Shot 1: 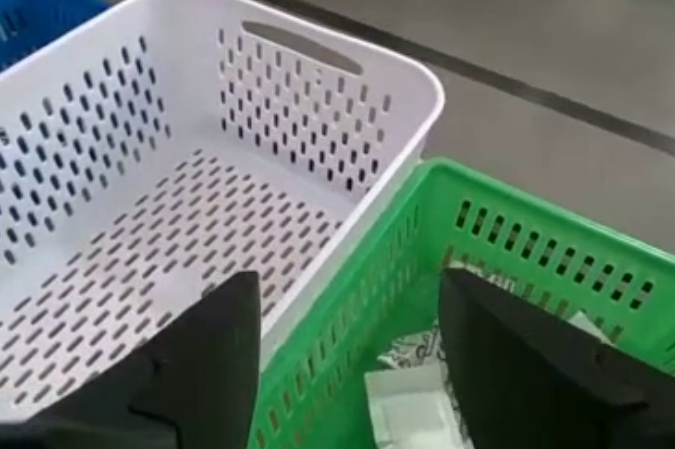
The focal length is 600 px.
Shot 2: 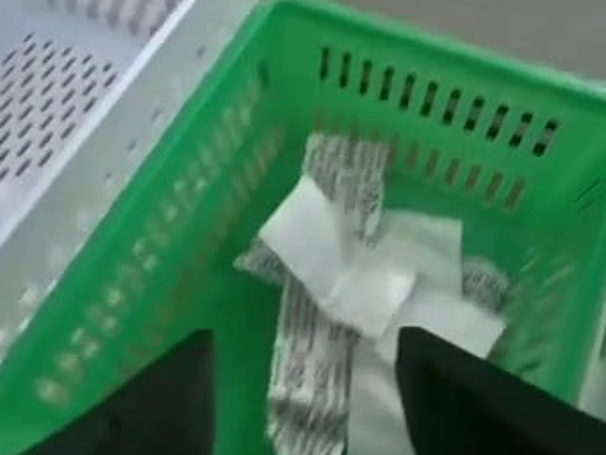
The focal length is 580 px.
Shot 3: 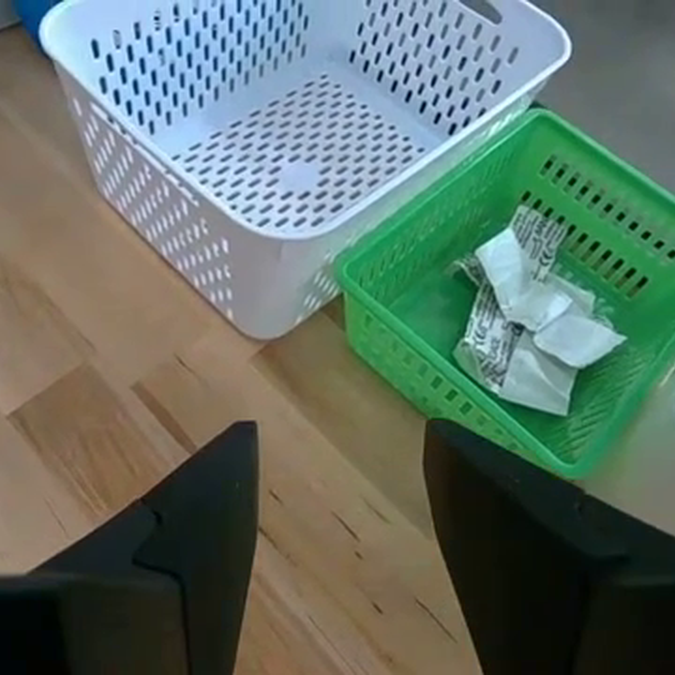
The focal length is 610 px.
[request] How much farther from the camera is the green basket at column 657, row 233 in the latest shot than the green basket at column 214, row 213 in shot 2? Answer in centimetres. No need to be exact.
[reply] 10
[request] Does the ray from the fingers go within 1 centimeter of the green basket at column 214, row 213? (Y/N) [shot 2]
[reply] N
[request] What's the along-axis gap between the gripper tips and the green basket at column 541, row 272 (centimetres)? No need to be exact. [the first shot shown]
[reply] 11
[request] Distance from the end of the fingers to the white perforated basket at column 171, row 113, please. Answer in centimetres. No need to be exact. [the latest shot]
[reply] 26
